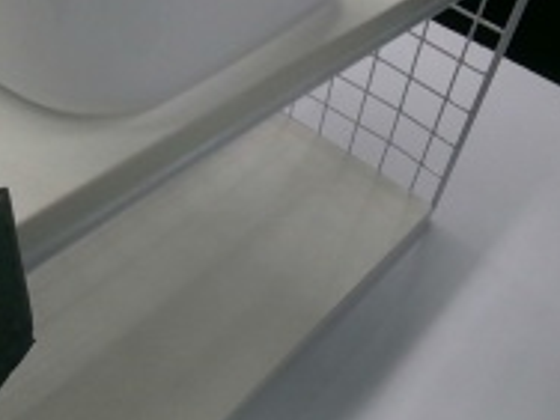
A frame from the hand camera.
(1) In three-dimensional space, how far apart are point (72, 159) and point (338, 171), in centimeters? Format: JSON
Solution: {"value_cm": 30.2}
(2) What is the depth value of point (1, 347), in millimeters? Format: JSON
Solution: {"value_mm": 79}
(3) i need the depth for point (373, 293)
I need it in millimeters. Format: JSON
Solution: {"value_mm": 385}
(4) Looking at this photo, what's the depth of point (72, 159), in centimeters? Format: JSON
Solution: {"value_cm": 14.4}
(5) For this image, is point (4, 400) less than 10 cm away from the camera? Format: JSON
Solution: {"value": false}
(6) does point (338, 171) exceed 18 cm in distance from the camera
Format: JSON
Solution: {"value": true}
